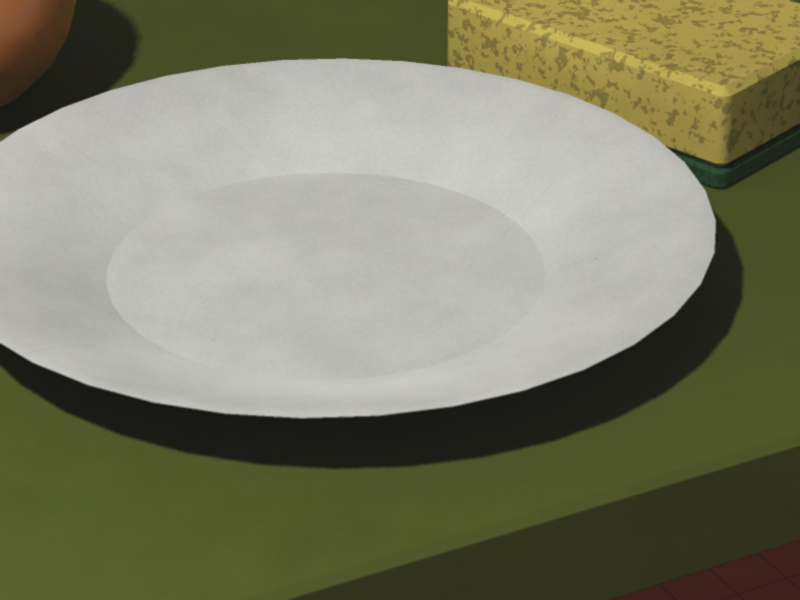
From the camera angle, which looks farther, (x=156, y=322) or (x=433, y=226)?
(x=433, y=226)

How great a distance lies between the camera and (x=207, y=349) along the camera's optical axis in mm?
670

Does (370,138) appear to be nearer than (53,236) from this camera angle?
No

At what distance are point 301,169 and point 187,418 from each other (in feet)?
0.40

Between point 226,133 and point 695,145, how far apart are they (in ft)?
0.41

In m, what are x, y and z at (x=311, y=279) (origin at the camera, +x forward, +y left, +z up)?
(0.700, 0.022, 0.005)

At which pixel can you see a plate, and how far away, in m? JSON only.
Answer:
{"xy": [339, 237], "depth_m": 0.720}

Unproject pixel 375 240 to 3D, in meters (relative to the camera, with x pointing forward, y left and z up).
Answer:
(0.718, 0.006, 0.015)

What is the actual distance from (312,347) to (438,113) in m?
0.12

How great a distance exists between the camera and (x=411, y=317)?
2.241 feet

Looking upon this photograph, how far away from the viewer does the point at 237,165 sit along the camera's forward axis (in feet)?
2.46

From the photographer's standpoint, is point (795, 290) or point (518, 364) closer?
point (518, 364)

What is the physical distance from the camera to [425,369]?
659 mm

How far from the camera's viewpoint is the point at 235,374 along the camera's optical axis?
657 millimetres

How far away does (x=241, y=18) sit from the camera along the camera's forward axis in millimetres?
854

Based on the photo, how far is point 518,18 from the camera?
2.557ft

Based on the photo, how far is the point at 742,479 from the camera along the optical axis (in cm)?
63.8

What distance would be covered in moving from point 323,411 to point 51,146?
0.517 ft
